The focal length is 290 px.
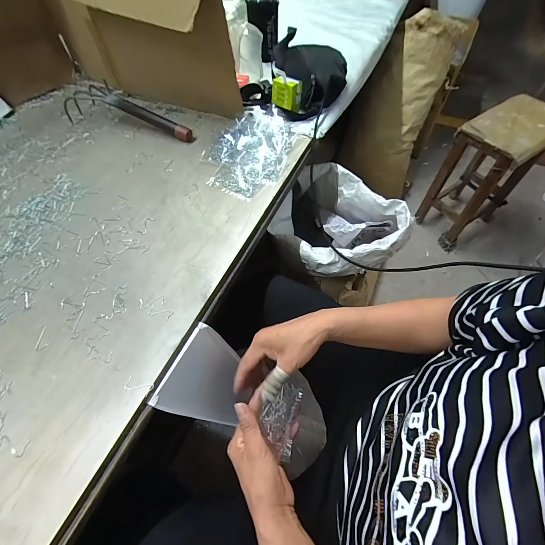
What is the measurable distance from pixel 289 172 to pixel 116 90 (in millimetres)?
546

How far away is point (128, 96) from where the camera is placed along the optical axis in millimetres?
725

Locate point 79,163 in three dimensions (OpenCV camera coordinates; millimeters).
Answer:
(-402, -227, 596)

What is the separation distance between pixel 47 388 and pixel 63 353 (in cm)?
4.4

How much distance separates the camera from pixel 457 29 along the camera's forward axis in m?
1.272

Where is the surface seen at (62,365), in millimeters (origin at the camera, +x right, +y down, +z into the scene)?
(-274, 122, 374)

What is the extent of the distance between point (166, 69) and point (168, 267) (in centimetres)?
47.7

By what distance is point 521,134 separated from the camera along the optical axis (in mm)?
1008

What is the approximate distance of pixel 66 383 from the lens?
0.363m

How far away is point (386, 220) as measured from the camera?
64.2 centimetres

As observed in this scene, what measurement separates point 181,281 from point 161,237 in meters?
0.100

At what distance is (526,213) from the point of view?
1.575m

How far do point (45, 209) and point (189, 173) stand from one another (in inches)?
10.54

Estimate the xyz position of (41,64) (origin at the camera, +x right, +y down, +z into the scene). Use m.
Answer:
(-0.612, -0.550, 0.759)

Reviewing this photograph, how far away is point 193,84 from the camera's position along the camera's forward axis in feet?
2.092

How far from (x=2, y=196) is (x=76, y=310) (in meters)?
0.341

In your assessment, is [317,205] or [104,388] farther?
[317,205]

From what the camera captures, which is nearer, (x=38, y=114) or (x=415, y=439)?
(x=415, y=439)

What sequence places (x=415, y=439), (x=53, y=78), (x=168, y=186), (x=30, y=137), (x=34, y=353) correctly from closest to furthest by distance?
1. (x=415, y=439)
2. (x=34, y=353)
3. (x=168, y=186)
4. (x=30, y=137)
5. (x=53, y=78)

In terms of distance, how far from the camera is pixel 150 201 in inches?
20.78

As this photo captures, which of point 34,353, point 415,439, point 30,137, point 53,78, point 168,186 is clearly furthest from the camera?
point 53,78

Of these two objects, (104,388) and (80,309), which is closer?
(104,388)

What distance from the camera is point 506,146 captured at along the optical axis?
991 millimetres
